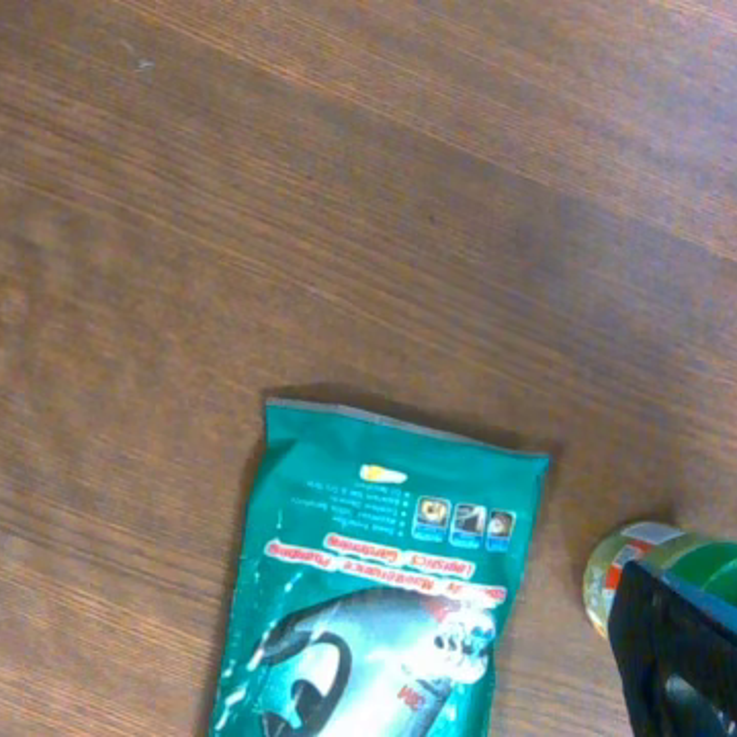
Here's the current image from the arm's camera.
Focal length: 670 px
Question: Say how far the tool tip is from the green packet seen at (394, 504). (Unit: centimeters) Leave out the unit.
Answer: 22.4

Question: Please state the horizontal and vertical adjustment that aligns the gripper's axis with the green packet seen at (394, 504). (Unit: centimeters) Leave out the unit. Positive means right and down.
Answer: (5.0, 12.2)

